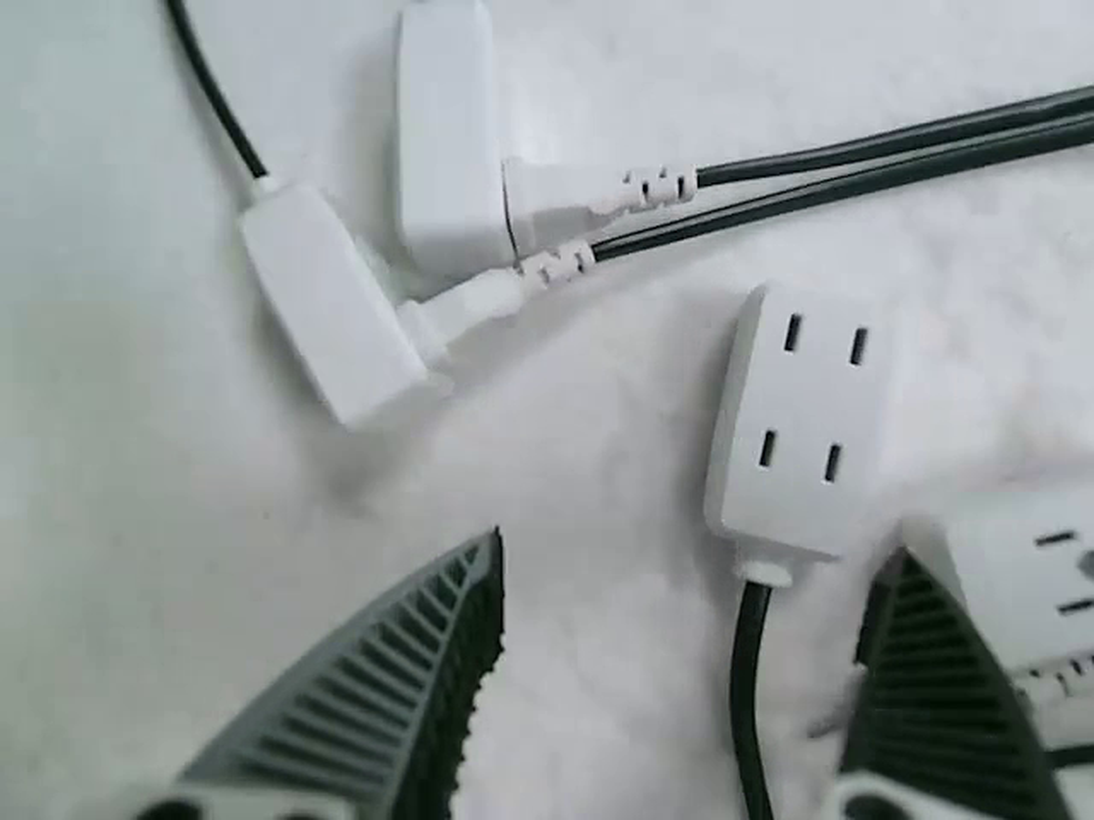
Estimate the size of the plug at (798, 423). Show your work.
Real span ~ 5.7 cm
Endpoints: (771, 585), (820, 294)
Apparent span = sqrt((820 - 771)**2 + (585 - 294)**2) = 295 px
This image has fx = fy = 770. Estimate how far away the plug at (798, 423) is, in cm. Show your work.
Distance = focal length * real span / apparent span = 770 * 5.7 / 295 = 14.9 cm
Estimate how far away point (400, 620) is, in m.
0.10
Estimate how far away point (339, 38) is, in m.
0.18
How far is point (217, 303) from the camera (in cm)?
18.2
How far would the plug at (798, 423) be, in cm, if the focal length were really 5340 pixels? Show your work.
Distance = focal length * real span / apparent span = 5340 * 5.7 / 295 = 103.2 cm
